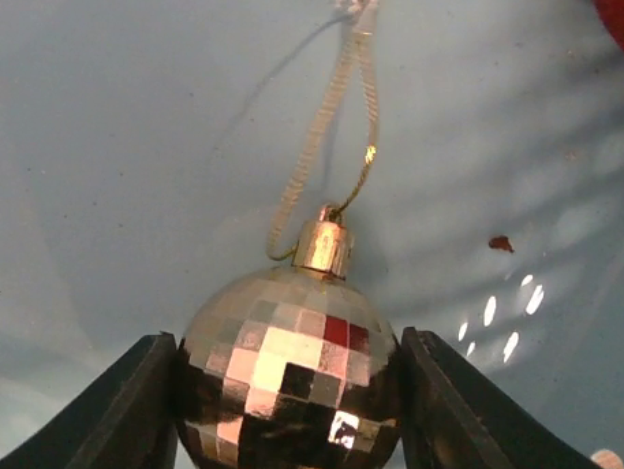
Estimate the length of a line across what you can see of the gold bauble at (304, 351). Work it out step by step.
Physical size: about 3.5 cm
Endpoints: (179, 351), (398, 351)
Apparent size = 398 - 179 = 219 px
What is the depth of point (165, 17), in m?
0.094
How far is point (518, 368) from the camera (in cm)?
11.2
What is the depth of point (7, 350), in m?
0.104
